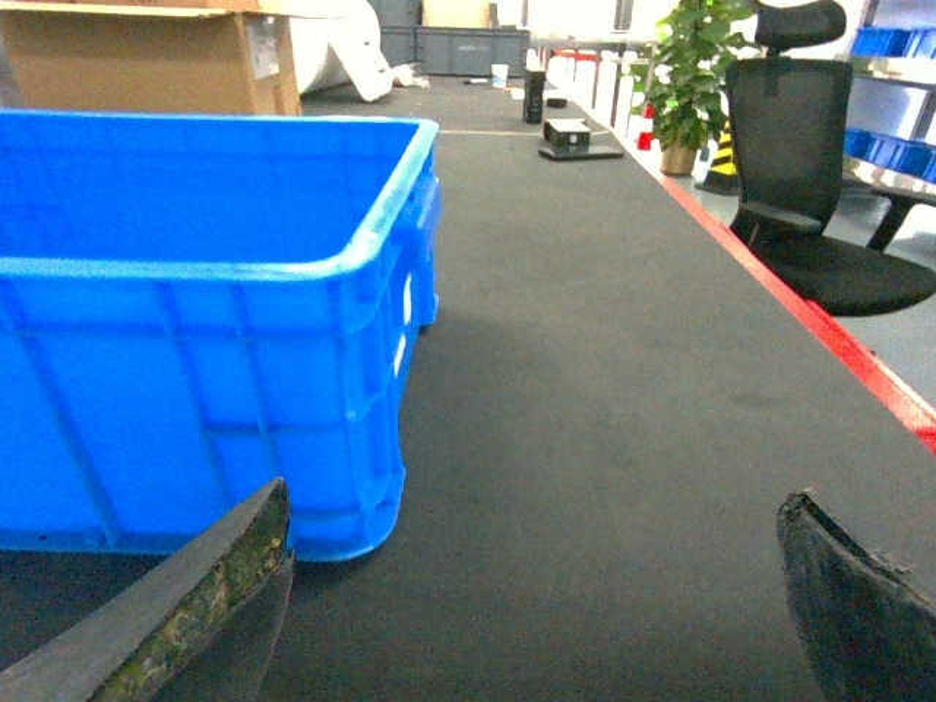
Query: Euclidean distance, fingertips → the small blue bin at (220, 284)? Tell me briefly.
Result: Straight-line range from the fingertips to the small blue bin at (220, 284): 17.2 centimetres.
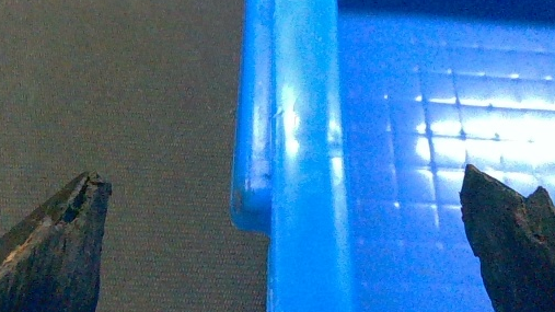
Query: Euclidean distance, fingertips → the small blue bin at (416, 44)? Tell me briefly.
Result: Straight-line range from the fingertips to the small blue bin at (416, 44): 23.0 centimetres.
